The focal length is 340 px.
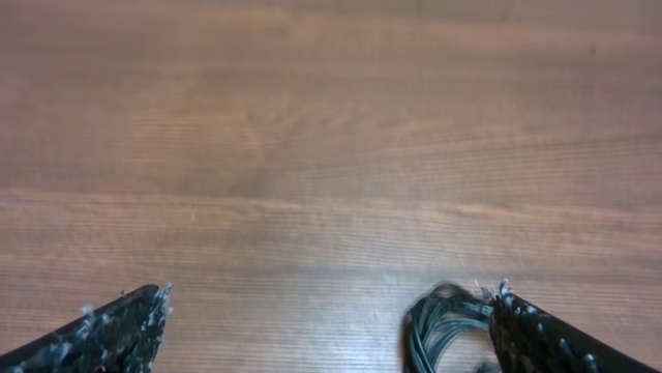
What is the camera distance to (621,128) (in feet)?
1.420

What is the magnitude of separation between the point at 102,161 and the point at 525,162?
0.474 meters

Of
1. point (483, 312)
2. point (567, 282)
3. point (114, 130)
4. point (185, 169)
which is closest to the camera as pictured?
point (483, 312)

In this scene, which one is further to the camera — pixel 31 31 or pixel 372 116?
pixel 31 31

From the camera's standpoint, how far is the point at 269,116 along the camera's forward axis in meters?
0.409

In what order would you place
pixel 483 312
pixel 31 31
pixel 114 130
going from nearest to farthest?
1. pixel 483 312
2. pixel 114 130
3. pixel 31 31

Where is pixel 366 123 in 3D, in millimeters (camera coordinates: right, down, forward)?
(42, -77, 411)

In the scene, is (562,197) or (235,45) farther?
(235,45)

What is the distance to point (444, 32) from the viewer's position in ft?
1.774

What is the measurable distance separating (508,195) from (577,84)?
0.849ft

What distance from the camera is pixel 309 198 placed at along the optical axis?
34.5cm

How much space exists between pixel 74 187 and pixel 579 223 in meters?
0.520

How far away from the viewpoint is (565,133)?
423 millimetres

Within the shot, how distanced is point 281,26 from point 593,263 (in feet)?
1.661

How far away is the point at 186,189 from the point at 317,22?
350 millimetres

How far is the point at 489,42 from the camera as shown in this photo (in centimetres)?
53.0

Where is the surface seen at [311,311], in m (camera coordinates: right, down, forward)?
(-0.017, 0.104, 0.282)

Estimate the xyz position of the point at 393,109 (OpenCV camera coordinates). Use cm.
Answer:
(7.8, -9.9, 42.9)

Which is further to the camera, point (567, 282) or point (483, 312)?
point (567, 282)

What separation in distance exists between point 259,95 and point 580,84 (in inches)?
18.07

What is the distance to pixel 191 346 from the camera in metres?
0.262

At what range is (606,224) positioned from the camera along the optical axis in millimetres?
348

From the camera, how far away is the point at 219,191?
1.130 feet
